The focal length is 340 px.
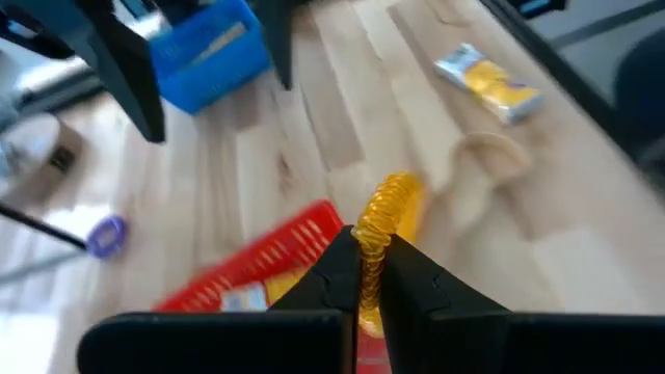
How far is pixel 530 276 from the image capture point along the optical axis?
0.229 meters

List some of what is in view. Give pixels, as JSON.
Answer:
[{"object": "yellow coil ring", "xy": [387, 212]}]

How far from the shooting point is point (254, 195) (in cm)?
33.7

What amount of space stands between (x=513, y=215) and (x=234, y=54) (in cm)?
34.0

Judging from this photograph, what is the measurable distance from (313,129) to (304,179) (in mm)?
62

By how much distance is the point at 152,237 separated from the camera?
35.0cm

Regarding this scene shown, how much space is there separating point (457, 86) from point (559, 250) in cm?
17.8

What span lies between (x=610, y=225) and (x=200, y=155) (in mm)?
389

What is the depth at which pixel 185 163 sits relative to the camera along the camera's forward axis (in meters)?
0.392

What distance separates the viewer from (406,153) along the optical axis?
31.0cm

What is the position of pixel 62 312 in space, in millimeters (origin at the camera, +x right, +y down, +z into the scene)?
(-273, 123, 334)

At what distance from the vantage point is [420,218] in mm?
274

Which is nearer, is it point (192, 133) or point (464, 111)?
point (464, 111)

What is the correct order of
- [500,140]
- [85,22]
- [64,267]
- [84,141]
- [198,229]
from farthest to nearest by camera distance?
1. [84,141]
2. [64,267]
3. [198,229]
4. [500,140]
5. [85,22]

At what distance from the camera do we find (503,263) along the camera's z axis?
0.783 ft

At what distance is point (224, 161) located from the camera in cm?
37.5

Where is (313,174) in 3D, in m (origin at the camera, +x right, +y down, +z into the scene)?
(-0.021, -0.015, 0.329)

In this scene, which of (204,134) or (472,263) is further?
(204,134)
